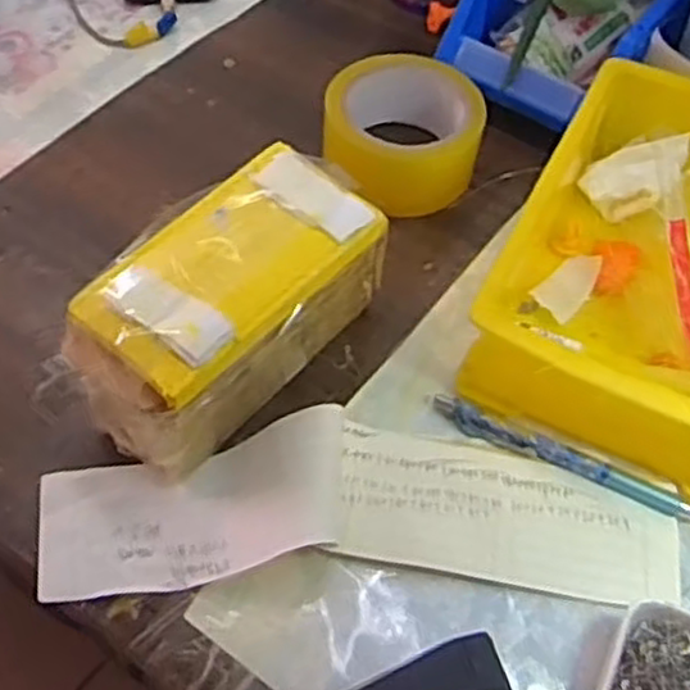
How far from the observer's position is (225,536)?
1.447 ft

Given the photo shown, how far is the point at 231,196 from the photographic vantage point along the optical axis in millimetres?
472

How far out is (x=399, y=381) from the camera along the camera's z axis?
1.667 ft

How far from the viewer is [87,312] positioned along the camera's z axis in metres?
0.421

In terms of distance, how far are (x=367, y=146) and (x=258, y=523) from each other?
0.249 meters

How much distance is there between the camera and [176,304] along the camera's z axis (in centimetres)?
42.0

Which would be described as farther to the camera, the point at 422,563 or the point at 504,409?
the point at 504,409

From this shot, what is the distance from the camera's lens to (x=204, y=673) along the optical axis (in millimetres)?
407

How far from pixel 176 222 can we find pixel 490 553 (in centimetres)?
22.9

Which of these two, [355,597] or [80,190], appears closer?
[355,597]

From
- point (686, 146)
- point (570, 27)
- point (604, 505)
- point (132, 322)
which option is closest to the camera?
point (132, 322)

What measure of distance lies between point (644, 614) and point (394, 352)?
0.639 ft

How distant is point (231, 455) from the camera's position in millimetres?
461

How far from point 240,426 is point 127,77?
318 mm

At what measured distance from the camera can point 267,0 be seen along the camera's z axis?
2.381 ft

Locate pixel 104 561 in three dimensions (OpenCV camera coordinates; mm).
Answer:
(-118, 106, 434)

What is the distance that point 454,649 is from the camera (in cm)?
34.5

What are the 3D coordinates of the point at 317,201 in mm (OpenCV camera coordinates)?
(-14, -73, 464)

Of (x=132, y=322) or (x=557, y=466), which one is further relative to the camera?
(x=557, y=466)

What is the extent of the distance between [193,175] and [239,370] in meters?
0.223

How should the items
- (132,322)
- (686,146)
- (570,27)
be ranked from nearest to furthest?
1. (132,322)
2. (686,146)
3. (570,27)

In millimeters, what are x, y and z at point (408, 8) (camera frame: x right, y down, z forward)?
(49, -262, 714)

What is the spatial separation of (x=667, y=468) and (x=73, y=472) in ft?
1.020
